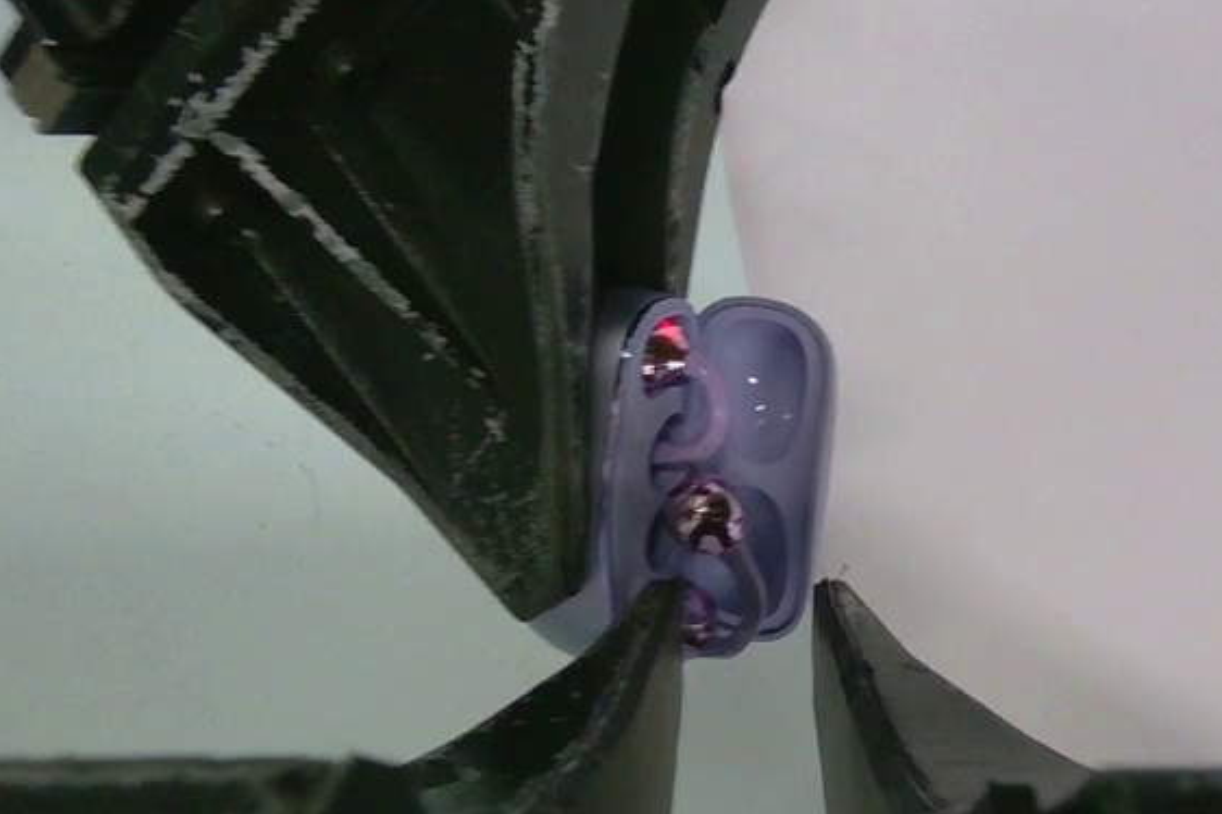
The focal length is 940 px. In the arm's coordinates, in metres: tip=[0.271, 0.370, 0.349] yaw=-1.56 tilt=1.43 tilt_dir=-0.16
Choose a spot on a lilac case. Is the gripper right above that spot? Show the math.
Lilac case: at (712, 388)
Going straight down, the gripper lands at: (56, 789)
Gap right in the image ≈ -0.016 m (measured parallel to the ground, though from here the point appears right of the landing spot)
Gap up in the image ≈ 0.029 m
Image right, in the arm's axes = (cos(yaw), sin(yaw)) = (cos(-1.56), sin(-1.56)) = (0.011, -1.000)
Image up, in the arm's axes = (-sin(yaw), cos(yaw)) = (1.000, 0.011)
Move = gap right · image right + gap up · image up = -0.016 · (0.011, -1.000) + 0.029 · (1.000, 0.011) = (0.029, 0.016) m
Target = tip + move = (0.271, 0.370) + (0.029, 0.016) = (0.300, 0.386) m
Distance to move = √(0.029² + 0.016²) = 0.033 m
Lined up (within 0.02 m)? 0.033 ≥ 0.02, so no
